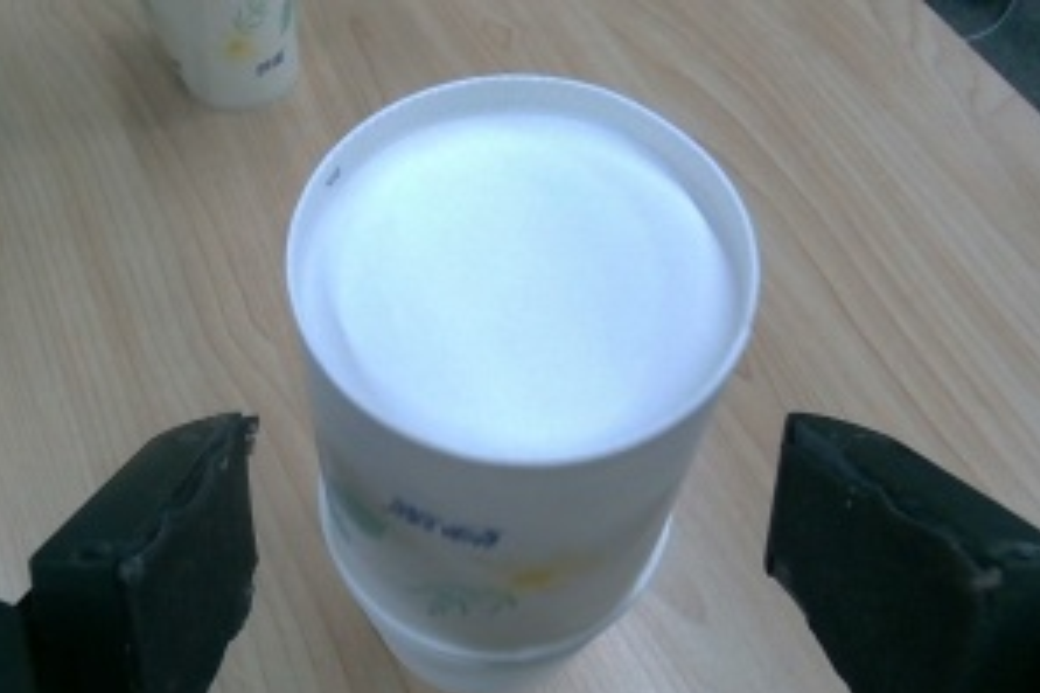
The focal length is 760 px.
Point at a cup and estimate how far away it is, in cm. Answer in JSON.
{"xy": [527, 274], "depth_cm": 11.0}
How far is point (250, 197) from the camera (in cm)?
31.9
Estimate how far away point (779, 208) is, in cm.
31.1
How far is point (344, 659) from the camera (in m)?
0.243
